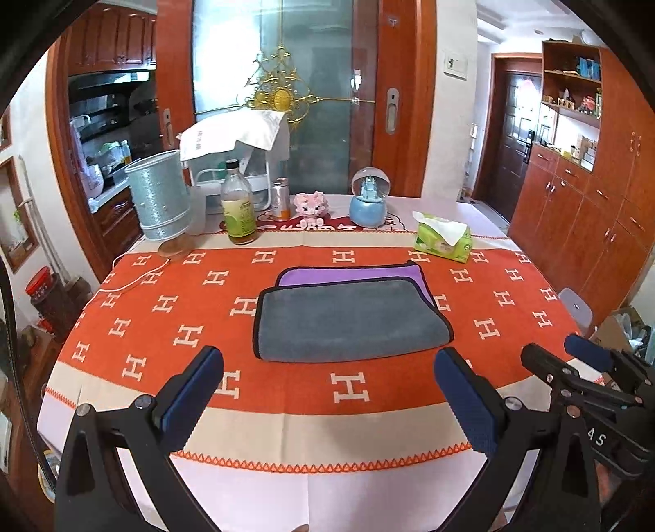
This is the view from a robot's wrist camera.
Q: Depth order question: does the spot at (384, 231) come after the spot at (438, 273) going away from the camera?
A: Yes.
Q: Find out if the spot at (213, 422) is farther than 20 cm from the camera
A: Yes.
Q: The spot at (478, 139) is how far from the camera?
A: The camera is 247.2 cm from the spot at (478, 139).
